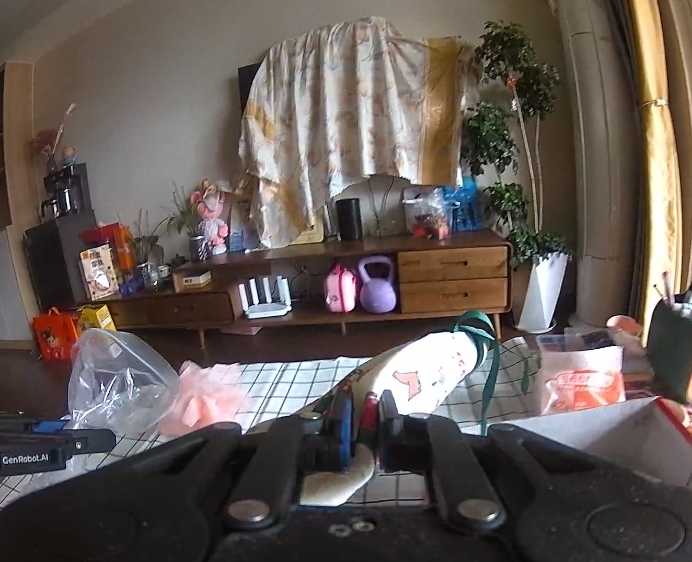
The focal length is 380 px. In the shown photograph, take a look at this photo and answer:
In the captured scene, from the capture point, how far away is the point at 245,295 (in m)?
2.040

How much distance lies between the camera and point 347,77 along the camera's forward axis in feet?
5.796

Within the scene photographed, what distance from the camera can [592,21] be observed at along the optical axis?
3.932ft

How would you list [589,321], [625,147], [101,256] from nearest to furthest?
[625,147] < [589,321] < [101,256]

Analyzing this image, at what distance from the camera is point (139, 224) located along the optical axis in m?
2.282

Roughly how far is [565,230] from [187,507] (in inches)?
80.86

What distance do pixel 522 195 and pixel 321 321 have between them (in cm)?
116.7

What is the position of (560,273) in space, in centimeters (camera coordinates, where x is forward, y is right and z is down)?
(168.5, 103.3, -5.1)

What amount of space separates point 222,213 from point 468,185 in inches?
53.14

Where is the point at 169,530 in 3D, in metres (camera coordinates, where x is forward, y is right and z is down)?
(0.046, -0.028, 0.037)

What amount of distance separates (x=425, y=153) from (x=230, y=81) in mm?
1167

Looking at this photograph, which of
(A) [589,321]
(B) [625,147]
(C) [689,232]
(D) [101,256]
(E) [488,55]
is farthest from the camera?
(D) [101,256]

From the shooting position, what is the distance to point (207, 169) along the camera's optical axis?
82.88 inches

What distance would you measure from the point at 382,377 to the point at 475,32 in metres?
2.116

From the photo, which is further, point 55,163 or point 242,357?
point 55,163

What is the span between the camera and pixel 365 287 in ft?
6.084

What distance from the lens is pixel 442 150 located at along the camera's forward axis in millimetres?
1798

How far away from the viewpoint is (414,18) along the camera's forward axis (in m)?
1.682

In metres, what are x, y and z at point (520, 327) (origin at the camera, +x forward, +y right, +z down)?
(1.802, 0.871, 0.222)

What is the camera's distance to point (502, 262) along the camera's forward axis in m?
1.674

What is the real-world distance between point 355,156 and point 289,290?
2.625 ft

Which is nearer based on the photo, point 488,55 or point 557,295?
point 488,55

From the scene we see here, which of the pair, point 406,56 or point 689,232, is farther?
point 406,56
